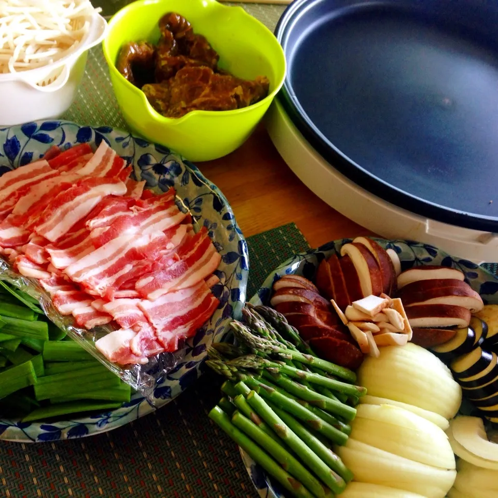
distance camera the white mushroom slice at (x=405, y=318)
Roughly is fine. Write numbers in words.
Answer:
Fifty-four centimetres.
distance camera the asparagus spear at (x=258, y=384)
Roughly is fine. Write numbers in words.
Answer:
Fifty centimetres.
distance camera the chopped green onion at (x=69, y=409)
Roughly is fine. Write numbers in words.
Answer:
Fifty-one centimetres.
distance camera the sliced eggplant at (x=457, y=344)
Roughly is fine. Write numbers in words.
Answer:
Fifty-five centimetres.
